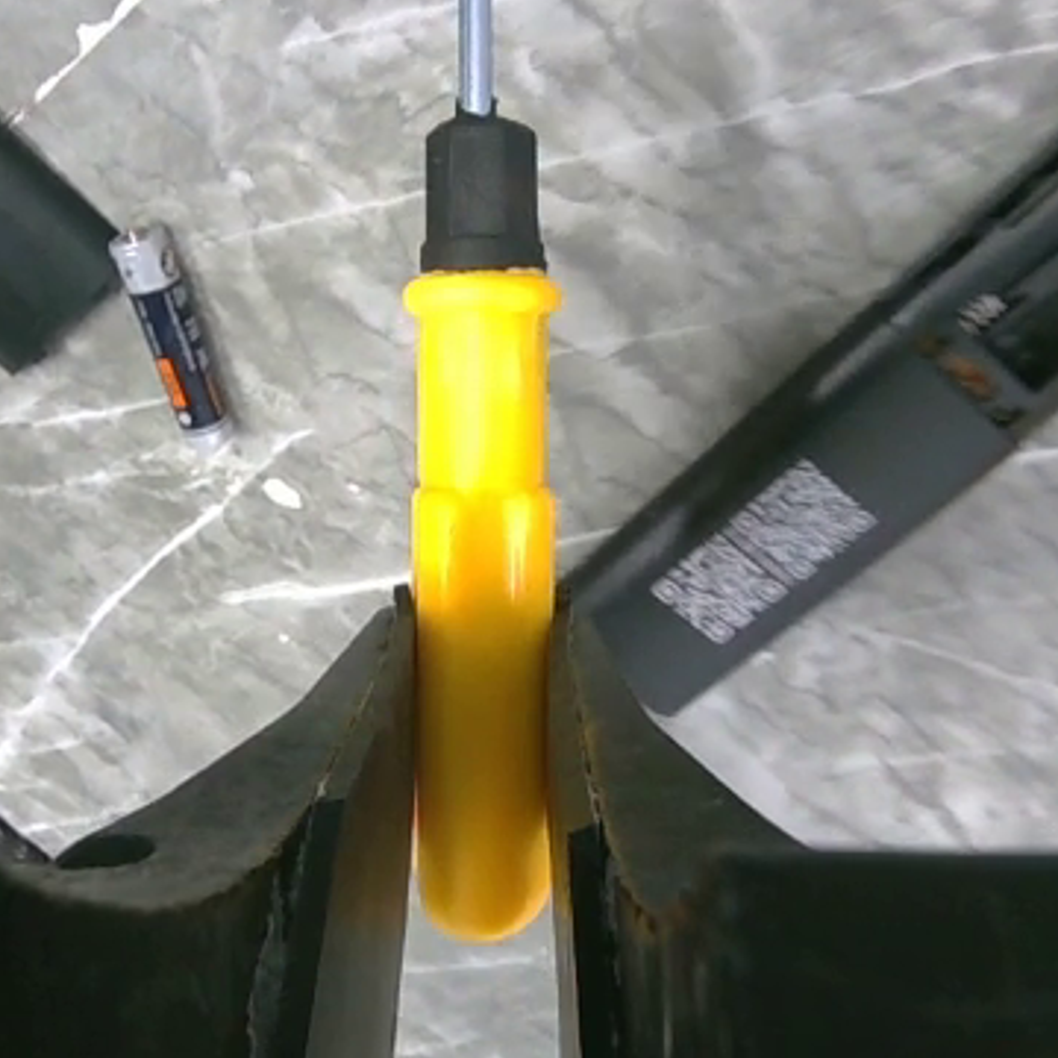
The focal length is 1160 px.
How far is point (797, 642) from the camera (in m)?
0.25
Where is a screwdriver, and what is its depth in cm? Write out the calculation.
Pixel: (480, 295)
Edge pixels: (418, 367), (545, 367)
Apparent span = 545 - 418 = 127 px
Real span ≈ 1.5 cm
Depth = focal length * real span / apparent span = 1160 * 1.5 / 127 = 13.7 cm
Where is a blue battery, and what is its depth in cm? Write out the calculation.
Pixel: (145, 257)
Edge pixels: (135, 231), (217, 442)
Apparent span = sqrt((217 - 135)^2 + (442 - 231)^2) = 226 px
Real span ≈ 4.3 cm
Depth = focal length * real span / apparent span = 1160 * 4.3 / 226 = 22.1 cm
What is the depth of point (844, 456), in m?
0.21
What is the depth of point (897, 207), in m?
0.20
